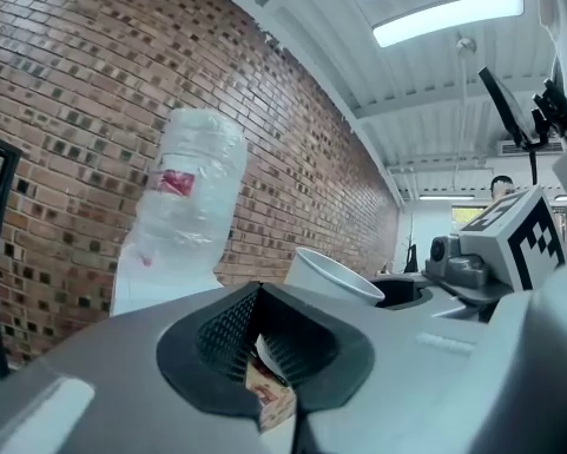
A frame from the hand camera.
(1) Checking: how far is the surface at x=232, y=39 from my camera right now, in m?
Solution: About 0.655 m.
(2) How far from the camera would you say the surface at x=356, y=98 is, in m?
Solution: About 1.805 m.
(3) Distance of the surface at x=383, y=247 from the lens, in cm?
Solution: About 320.8 cm.
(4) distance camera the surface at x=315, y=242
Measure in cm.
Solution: About 140.2 cm.
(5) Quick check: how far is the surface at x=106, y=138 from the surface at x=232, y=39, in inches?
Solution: About 35.0 in.
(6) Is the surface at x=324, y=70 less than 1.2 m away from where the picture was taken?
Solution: Nope.
